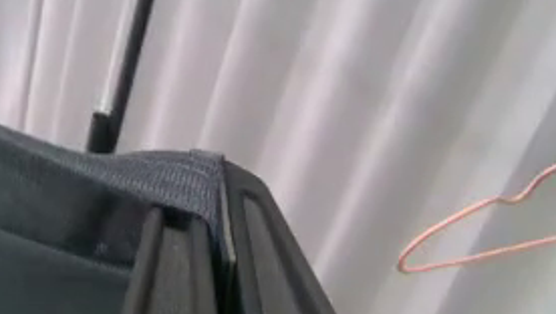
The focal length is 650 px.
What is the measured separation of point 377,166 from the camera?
4.552 feet

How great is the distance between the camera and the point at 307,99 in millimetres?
1468

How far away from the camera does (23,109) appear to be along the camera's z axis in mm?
2079

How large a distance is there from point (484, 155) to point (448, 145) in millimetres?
69

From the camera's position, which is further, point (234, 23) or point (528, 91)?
point (234, 23)

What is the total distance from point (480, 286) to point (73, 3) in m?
1.309

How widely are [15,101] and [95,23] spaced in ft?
1.772

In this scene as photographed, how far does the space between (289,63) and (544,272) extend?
657mm

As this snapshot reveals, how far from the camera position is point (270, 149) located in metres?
1.551

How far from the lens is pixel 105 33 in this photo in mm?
1785

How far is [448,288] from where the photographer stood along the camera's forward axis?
132.6 centimetres

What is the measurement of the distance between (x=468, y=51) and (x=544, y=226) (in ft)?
1.107

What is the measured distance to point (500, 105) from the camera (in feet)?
4.110

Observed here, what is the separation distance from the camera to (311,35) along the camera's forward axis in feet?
4.743

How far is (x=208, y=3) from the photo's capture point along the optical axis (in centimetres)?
158.5

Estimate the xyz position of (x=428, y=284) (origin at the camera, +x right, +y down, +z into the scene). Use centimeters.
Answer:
(29.2, 25.8, 136.4)

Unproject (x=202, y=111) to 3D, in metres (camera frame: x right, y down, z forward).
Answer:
(-0.195, -0.114, 1.650)

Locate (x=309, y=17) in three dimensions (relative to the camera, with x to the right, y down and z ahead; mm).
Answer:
(58, -297, 1445)

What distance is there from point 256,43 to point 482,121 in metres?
0.516
